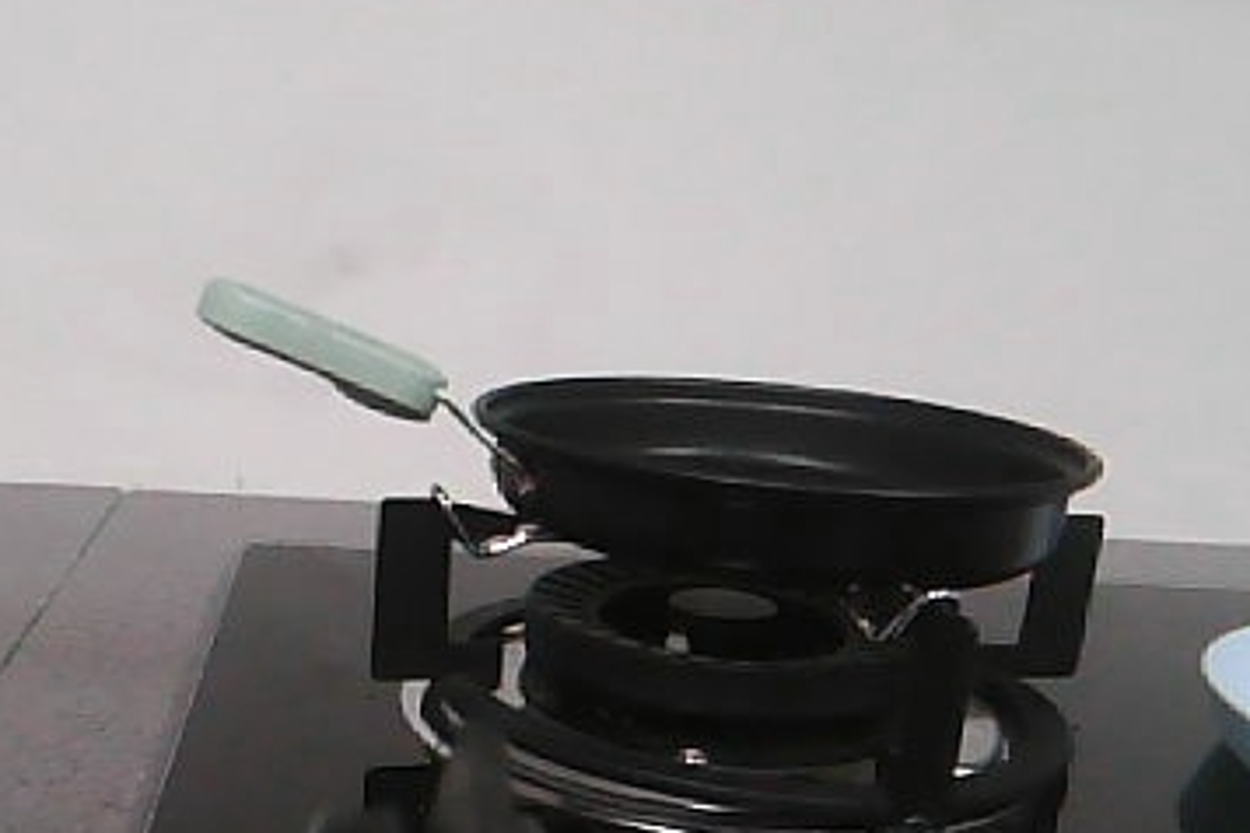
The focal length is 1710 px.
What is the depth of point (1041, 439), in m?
0.477
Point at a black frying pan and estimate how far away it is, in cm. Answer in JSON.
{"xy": [912, 498], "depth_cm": 39.2}
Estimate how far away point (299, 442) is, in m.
0.745
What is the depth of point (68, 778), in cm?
43.7
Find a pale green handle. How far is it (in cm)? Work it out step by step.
Pixel: (365, 369)
Opposite edges: (199, 300), (438, 400)
Apparent size = √((438 - 199)² + (400 - 300)²) = 259 px
Actual size ≈ 6.1 cm
Distance from the camera = focal length · actual size / apparent size = 1710 · 6.1 / 259 = 40.3 cm
